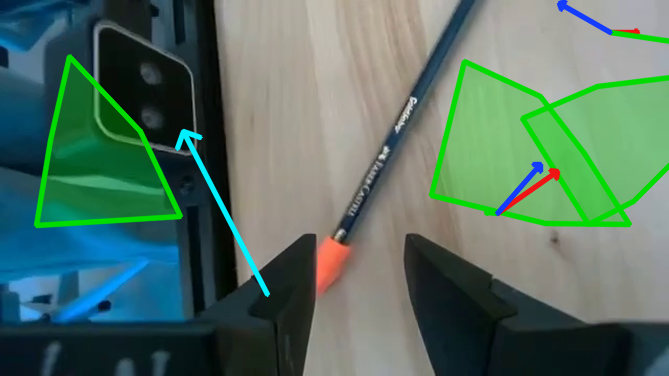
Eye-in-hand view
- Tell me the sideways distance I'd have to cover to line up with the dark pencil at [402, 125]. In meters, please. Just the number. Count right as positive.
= 0.017
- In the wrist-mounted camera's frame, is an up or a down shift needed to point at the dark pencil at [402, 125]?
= up
